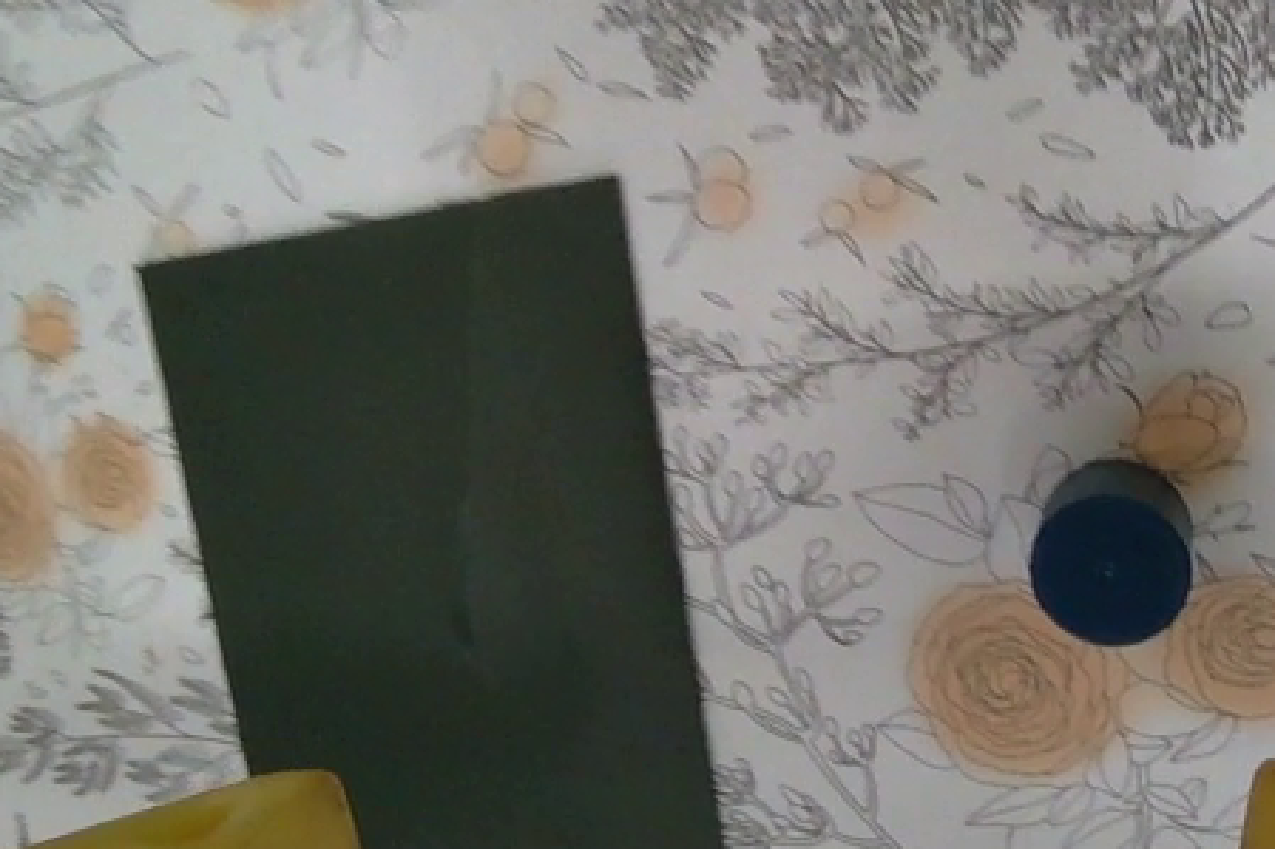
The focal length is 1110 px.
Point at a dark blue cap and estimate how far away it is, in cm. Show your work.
Location: (1108, 552)
Edge pixels: (1032, 553), (1188, 553)
Apparent size = 1188 - 1032 = 156 px
Actual size ≈ 2.3 cm
Depth = focal length · actual size / apparent size = 1110 · 2.3 / 156 = 16.4 cm
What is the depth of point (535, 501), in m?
0.229
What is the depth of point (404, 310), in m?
0.232
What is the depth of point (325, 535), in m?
0.248
